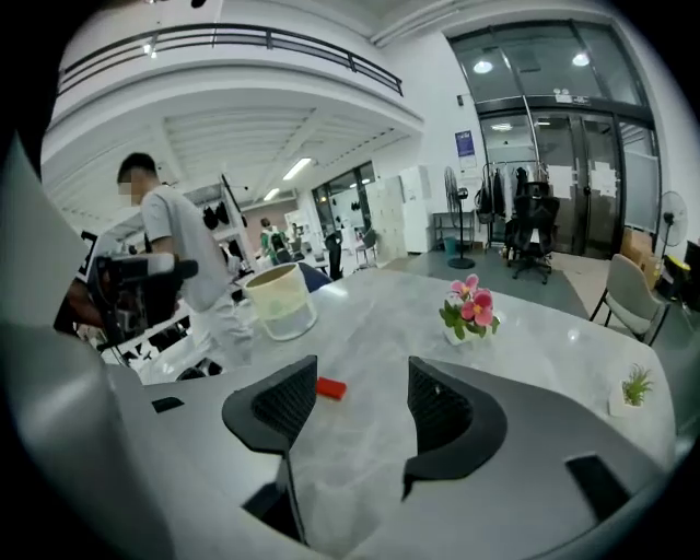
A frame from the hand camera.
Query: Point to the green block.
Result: No green block visible
Query: whats closer to the camera the red block or the spot at pixel x=444, y=338
Result: The red block
